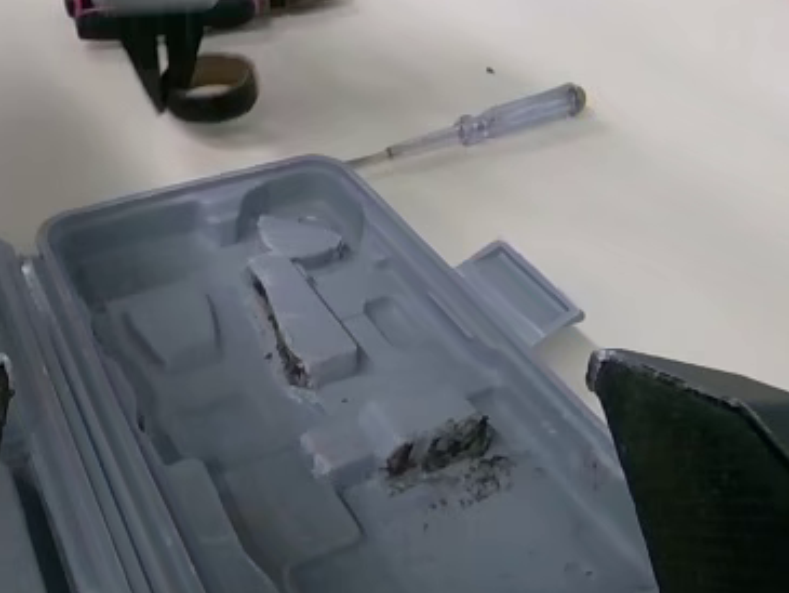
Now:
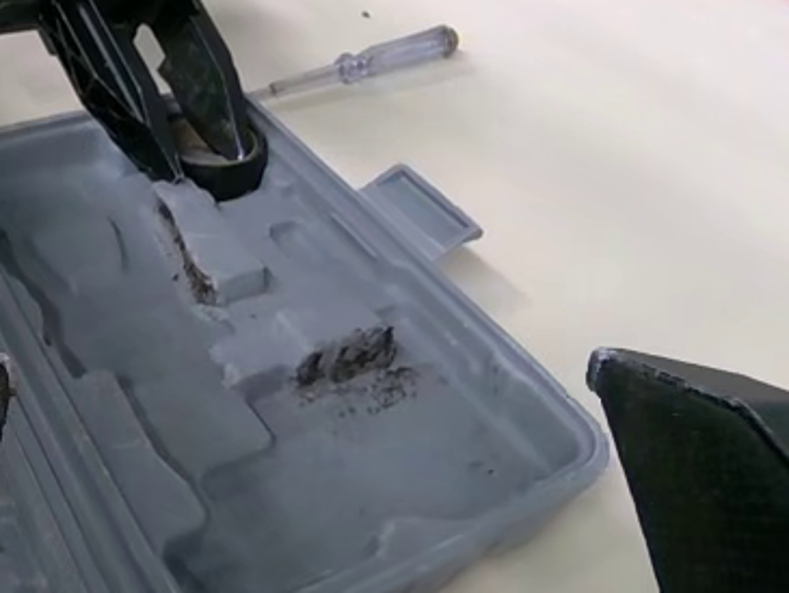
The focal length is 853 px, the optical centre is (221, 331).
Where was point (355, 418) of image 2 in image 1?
[447, 511]
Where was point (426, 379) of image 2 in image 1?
[523, 470]
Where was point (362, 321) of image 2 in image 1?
[455, 411]
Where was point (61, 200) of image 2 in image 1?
[164, 275]
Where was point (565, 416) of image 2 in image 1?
hidden
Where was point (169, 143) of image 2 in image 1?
moved
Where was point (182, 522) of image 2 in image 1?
out of view
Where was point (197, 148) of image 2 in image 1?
moved
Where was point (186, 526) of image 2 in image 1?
out of view
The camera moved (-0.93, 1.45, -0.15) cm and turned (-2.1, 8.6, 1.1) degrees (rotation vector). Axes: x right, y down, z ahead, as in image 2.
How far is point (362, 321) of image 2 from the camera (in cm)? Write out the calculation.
Match in image 1: (455, 411)
Lens distortion: small
Without the rotation = (455, 411) rotated by (2.1, -8.6, -1.1) degrees = (323, 374)
Parallax in y = 374 − 321 = 53 px
Pixels from centre = 374 − 331 = 43 px
Depth = (focal length × move down − pixels from centre × move ahead) ÷ parallax = (853 × 1.45 − 43 × (-0.15)) ÷ 53 = (1236.85 − (-6.45)) ÷ 53 = 1243.3 ÷ 53 = 23.5 cm
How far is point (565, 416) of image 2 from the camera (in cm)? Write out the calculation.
Match in image 1: hidden, so can't triangulate
Estimated depth ≈ 21.5 cm
